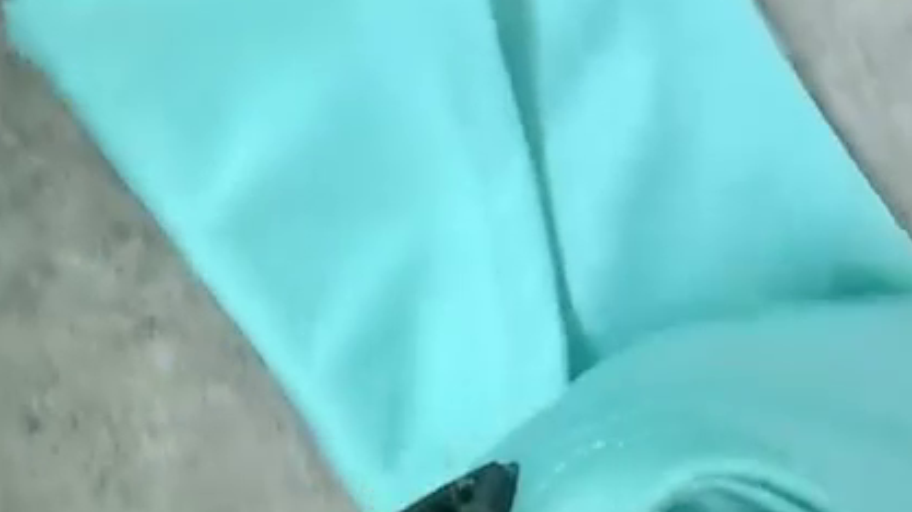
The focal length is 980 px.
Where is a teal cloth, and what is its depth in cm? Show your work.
Pixel: (440, 82)
Opposite edges: (334, 465), (868, 189)
Size in the image = √((868 − 334)² + (465 − 189)²) = 601 px
Physical size ≈ 13.8 cm
Distance from the camera = focal length × physical size / size in the image = 980 × 13.8 / 601 = 22.5 cm
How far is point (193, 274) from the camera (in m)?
0.219
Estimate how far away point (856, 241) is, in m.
0.228
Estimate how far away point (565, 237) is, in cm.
21.5
